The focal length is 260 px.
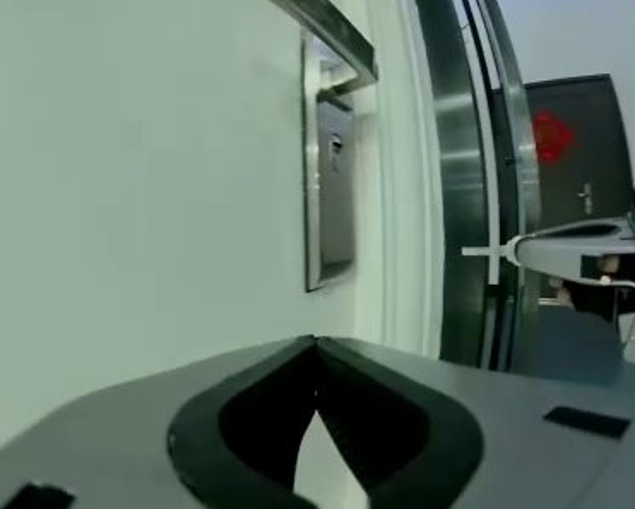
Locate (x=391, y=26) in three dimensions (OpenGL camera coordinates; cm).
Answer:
(10.2, 29.6, -25.3)

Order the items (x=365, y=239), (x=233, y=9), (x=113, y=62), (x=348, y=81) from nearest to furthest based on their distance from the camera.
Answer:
(x=113, y=62) < (x=233, y=9) < (x=348, y=81) < (x=365, y=239)

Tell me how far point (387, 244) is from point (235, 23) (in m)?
0.255

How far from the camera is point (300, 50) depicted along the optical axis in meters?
0.195

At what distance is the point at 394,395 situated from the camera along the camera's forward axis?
0.071 m

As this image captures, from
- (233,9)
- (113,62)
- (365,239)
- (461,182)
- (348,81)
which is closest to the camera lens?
(113,62)

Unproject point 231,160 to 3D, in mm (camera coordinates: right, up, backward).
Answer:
(-59, 63, -163)

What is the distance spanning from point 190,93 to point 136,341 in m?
0.154

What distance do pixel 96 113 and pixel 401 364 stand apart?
179 millimetres

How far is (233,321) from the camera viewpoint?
0.178m

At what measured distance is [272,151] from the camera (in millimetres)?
188

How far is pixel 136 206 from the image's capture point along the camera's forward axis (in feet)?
0.398

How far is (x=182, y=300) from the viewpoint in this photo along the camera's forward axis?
0.488 feet

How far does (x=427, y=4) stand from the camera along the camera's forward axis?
1.372ft

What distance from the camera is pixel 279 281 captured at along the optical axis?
0.207 m

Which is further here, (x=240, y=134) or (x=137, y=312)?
(x=240, y=134)

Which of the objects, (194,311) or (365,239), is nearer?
(194,311)

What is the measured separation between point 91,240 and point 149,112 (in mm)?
78

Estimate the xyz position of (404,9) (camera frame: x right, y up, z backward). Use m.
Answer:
(0.138, 0.360, -0.271)

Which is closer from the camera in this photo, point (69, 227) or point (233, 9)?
point (69, 227)

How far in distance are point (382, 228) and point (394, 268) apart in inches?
1.96

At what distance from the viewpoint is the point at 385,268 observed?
281mm

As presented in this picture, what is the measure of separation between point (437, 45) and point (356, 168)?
18.06 inches
